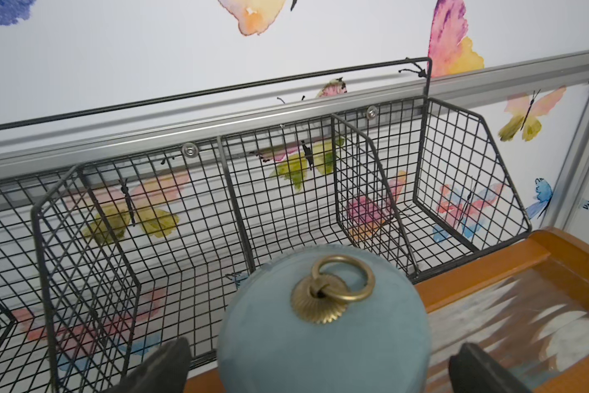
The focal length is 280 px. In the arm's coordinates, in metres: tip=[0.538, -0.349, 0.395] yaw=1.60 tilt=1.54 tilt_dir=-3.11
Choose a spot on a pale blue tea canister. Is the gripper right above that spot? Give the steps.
Pale blue tea canister: pixel (324, 350)
Spot straight below the gripper: (317, 352)
Error right in the image ≈ 0.003 m
Error up in the image ≈ -0.002 m
Image right, in the arm's axes = (cos(yaw), sin(yaw)) = (cos(1.60), sin(1.60)) = (-0.029, 1.000)
Image up, in the arm's axes = (-sin(yaw), cos(yaw)) = (-1.000, -0.029)
Move = error right × image right + error up × image up = 0.003 × (-0.029, 1.000) + (-0.002) × (-1.000, -0.029) = (0.002, 0.003) m
New position = tip + move = (0.538, -0.349) + (0.002, 0.003) = (0.540, -0.346) m
Distance to move = √(0.002² + 0.003²) = 0.004 m
Lined up (within 0.02 m)? 0.004 < 0.02, so yes
